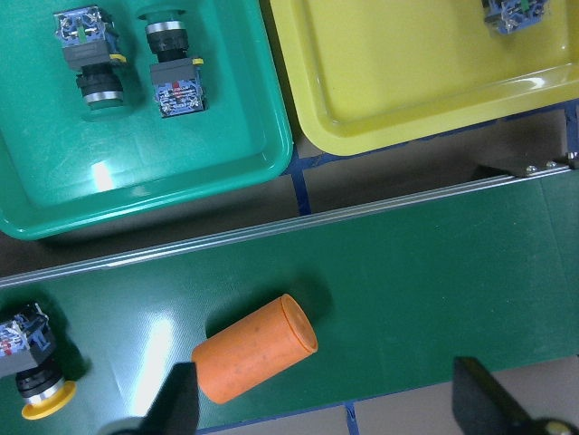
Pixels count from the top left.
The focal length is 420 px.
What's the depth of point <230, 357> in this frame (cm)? Approximately 29.3 cm.
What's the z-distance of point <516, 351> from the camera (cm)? Approximately 32.2 cm.
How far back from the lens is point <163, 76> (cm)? Approximately 30.3 cm.
